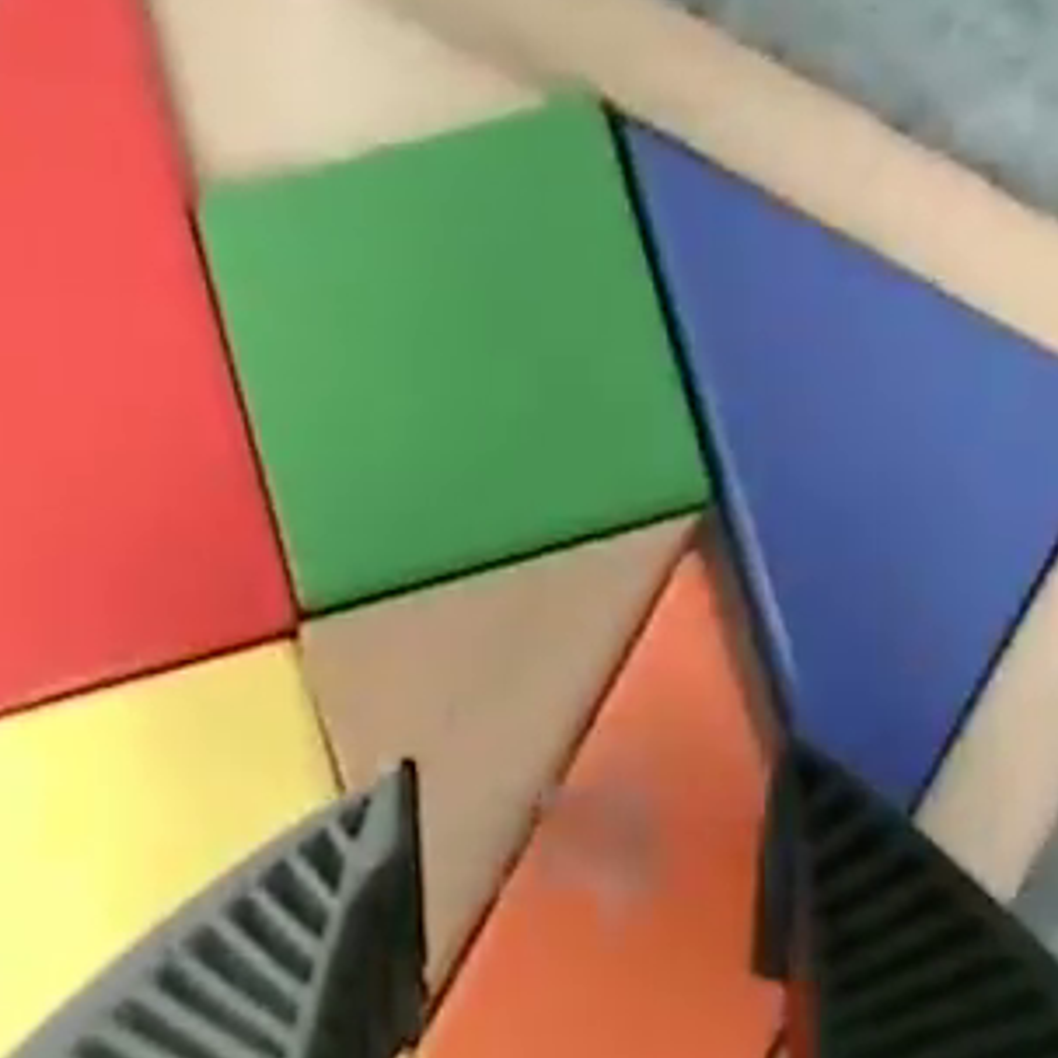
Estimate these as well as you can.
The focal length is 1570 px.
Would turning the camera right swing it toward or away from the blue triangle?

toward

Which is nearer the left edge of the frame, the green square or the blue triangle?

the green square

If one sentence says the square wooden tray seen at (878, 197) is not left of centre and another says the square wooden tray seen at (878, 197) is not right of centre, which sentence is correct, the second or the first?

the first

